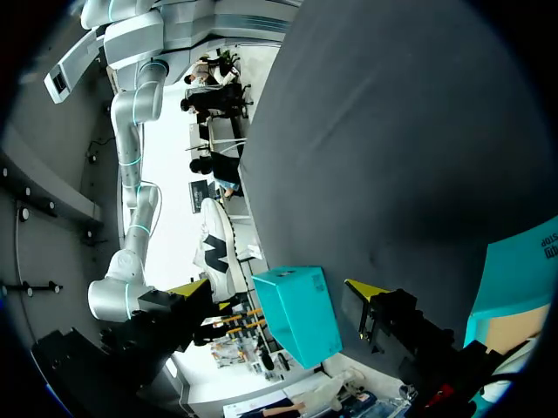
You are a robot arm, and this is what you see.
The camera's distance to pixel <272, 360> comes out to 6.6 ft.
The camera's distance to pixel <187, 210> comes out to 10.0 ft.
The camera's distance to pixel <234, 297> comes out to 1.6 ft.
The camera's distance to pixel <343, 167> comes out to 1.1 ft.
